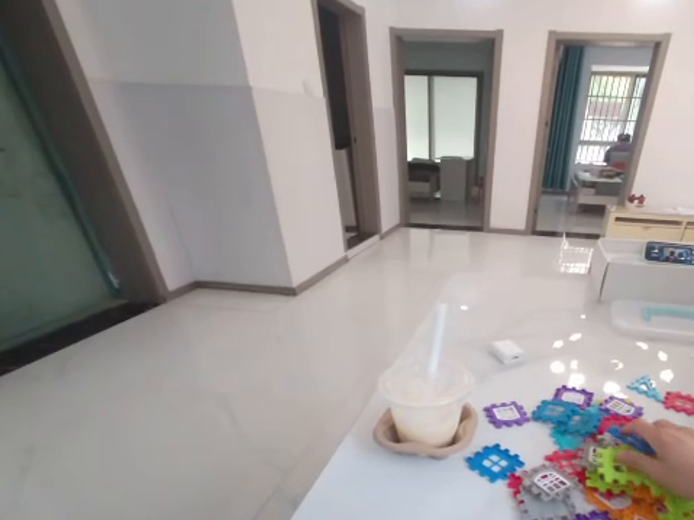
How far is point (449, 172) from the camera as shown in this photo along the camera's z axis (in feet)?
22.925

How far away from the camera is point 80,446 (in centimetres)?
199.2

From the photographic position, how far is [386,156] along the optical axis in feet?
14.323

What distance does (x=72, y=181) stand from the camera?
280.4 cm

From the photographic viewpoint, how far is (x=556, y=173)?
7291 mm

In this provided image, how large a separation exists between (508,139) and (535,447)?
13.220 feet

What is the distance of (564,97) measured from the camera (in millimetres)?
6410

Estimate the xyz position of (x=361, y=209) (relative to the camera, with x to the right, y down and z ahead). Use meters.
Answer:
(0.176, -0.635, 4.632)

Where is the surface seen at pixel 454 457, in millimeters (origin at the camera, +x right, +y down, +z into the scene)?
(114, 295, 466)

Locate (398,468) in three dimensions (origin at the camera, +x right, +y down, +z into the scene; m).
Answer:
(0.050, 0.302, 0.467)

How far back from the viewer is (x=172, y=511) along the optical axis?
1.805 meters

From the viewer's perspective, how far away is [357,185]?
14.794 ft

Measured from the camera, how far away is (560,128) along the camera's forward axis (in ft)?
20.700
